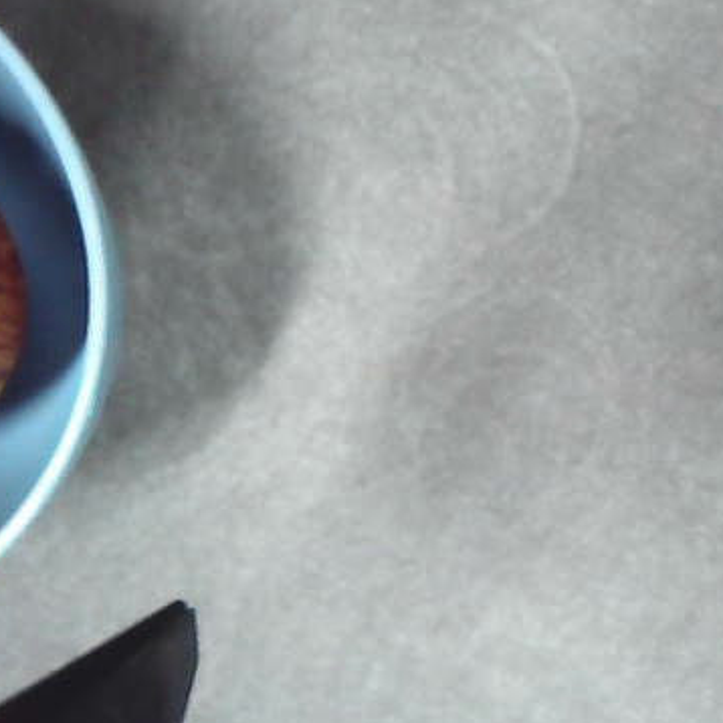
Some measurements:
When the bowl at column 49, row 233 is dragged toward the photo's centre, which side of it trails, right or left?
Left.
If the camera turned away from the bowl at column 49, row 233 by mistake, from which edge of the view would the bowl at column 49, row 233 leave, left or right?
Left.
